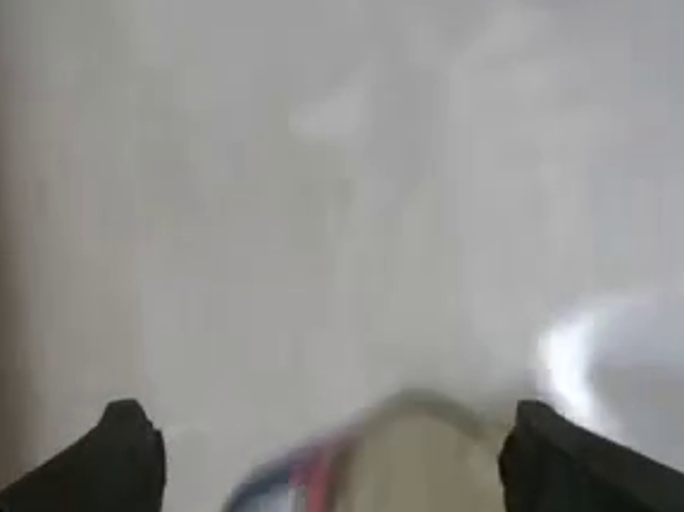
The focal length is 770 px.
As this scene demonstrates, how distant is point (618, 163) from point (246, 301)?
0.409 feet

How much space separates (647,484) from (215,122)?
0.746 feet

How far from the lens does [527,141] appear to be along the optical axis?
0.733ft

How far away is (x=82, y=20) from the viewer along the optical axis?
326mm

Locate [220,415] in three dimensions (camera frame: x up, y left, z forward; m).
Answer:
(-0.057, 0.043, 0.267)

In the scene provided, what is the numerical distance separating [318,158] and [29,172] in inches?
5.94

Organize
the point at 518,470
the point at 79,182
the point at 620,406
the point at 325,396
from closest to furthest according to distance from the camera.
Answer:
the point at 518,470
the point at 620,406
the point at 325,396
the point at 79,182

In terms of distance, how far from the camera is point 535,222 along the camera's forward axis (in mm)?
220

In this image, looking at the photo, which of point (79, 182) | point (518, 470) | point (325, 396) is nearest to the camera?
point (518, 470)

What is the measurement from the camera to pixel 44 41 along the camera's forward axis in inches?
13.30

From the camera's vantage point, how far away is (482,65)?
23.3 centimetres

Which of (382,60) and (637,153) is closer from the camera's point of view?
(637,153)

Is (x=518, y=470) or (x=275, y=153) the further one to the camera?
(x=275, y=153)

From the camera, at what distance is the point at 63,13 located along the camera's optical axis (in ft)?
1.092

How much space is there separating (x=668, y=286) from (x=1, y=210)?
276 mm

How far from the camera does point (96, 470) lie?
0.256ft

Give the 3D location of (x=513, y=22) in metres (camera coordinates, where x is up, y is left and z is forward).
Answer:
(0.066, -0.048, 0.229)

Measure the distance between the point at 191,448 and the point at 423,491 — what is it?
0.113 metres

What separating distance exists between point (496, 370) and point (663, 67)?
3.50 inches

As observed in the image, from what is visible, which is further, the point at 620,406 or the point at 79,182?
the point at 79,182

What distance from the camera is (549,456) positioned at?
9.0cm

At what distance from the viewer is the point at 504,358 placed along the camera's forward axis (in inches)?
8.64

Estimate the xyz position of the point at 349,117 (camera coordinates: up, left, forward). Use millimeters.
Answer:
(44, -1, 253)
